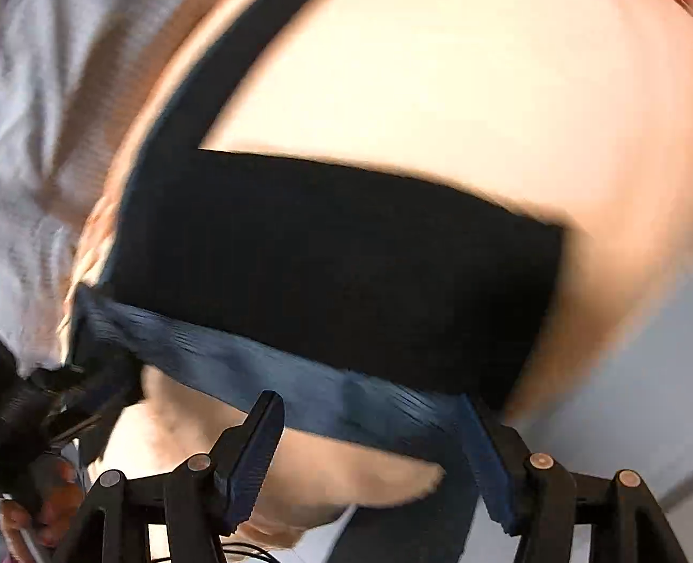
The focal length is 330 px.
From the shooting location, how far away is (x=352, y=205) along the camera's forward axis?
190 millimetres

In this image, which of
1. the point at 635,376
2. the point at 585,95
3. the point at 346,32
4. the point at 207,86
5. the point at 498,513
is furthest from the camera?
the point at 635,376

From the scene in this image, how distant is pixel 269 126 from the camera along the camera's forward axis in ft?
0.764

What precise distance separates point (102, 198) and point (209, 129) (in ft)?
0.938

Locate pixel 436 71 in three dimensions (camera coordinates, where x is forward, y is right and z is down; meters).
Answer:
(0.171, 0.054, -0.134)

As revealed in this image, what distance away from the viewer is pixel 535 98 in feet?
0.474

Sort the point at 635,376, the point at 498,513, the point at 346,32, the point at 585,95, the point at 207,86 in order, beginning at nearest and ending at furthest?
the point at 498,513 → the point at 585,95 → the point at 346,32 → the point at 207,86 → the point at 635,376

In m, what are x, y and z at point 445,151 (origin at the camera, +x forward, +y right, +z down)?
(0.170, 0.054, -0.074)

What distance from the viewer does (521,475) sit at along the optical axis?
0.209 ft

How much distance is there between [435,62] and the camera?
0.562 ft

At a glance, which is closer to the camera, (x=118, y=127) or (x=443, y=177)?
(x=443, y=177)

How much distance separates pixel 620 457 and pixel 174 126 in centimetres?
96.1

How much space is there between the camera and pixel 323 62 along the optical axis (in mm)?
213

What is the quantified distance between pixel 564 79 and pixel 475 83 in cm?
5.6

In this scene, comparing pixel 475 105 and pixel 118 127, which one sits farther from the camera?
pixel 118 127

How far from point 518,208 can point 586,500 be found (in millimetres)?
142

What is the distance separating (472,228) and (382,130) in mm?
82

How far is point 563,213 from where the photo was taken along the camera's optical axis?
143mm

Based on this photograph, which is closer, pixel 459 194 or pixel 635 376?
pixel 459 194

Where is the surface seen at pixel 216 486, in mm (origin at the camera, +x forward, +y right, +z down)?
(66, -34, 50)

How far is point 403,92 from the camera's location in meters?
0.181

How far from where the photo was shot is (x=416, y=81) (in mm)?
177
